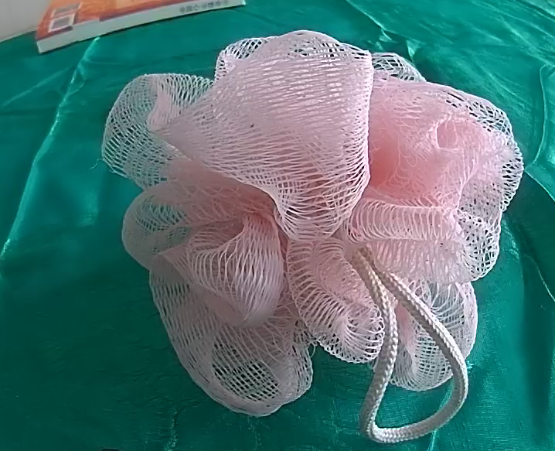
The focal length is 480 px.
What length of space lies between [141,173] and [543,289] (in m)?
0.131

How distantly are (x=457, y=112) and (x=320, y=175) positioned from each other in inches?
1.44

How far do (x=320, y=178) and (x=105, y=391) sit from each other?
90mm

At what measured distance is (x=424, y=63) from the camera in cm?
29.4

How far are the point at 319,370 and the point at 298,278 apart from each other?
4.8 centimetres

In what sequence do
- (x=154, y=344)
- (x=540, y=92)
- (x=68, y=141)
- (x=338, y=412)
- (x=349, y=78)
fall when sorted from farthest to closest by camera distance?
(x=540, y=92)
(x=68, y=141)
(x=154, y=344)
(x=338, y=412)
(x=349, y=78)

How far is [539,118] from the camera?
242 mm

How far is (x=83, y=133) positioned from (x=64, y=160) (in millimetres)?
28

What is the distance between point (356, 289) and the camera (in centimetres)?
8.9

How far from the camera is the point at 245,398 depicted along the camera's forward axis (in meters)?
0.102

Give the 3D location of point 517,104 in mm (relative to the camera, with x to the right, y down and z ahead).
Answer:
(140, -79, 255)

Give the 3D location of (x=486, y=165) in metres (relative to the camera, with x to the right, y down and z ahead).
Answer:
(0.044, -0.015, 0.096)

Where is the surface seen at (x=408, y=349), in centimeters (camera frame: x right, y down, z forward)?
(2.8, 2.6, 9.8)

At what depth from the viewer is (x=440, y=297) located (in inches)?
3.84

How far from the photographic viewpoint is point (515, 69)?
0.303 metres

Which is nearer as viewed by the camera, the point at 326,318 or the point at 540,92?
the point at 326,318

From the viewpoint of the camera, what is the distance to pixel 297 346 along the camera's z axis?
0.098 metres

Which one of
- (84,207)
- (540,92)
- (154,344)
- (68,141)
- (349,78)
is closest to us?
(349,78)

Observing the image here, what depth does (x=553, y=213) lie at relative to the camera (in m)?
0.164

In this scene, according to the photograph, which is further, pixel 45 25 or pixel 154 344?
pixel 45 25

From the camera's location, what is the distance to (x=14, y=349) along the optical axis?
0.141m

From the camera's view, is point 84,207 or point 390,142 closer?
point 390,142

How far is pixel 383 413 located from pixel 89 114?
238 mm
